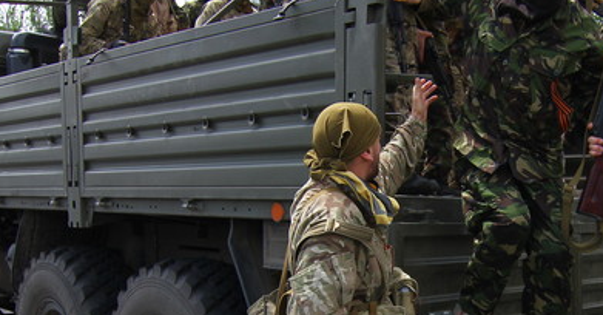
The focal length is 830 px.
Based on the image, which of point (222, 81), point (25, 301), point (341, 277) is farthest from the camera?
point (25, 301)

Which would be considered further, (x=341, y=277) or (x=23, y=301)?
(x=23, y=301)

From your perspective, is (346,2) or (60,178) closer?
(346,2)

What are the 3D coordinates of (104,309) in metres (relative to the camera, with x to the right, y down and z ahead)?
(-1.04, 0.82, 4.69)

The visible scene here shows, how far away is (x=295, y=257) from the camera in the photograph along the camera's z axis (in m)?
2.72

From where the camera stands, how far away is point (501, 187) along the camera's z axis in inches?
121

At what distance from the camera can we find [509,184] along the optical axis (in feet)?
10.2

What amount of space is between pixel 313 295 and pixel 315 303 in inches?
0.9

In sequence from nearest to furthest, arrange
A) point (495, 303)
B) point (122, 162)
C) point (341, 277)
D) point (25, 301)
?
point (341, 277), point (495, 303), point (122, 162), point (25, 301)

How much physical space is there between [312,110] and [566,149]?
1368 mm

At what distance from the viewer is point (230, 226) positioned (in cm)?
386

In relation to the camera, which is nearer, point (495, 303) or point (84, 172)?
point (495, 303)

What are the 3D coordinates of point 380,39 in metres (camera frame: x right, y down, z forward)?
(0.29, -0.43, 3.03)

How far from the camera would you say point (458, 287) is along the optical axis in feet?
10.5

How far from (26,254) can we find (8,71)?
200 centimetres

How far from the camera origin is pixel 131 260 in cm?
504

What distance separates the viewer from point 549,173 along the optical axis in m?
3.18

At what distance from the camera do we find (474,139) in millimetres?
3232

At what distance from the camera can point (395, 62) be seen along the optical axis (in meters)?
3.20

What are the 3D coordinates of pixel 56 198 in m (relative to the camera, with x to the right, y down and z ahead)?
(-1.36, 0.24, 5.05)

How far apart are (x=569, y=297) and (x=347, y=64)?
1.28 meters

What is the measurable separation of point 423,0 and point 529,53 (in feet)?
1.65

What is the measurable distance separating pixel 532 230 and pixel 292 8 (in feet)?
4.27
